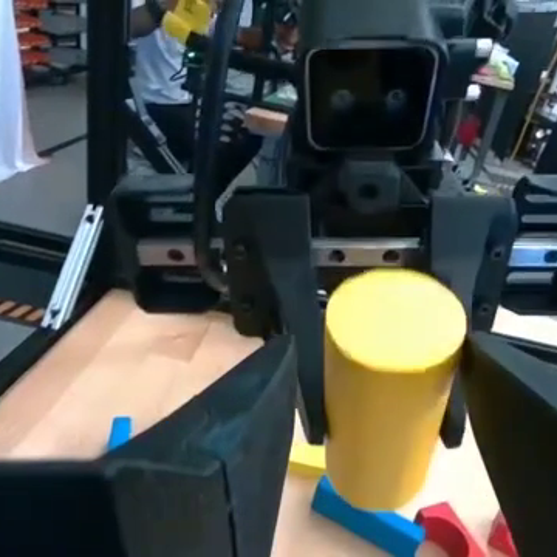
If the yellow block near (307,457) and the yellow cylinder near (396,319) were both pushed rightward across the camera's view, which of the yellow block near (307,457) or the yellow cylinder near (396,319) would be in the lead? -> The yellow cylinder
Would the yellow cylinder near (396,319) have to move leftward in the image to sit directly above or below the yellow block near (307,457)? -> Yes
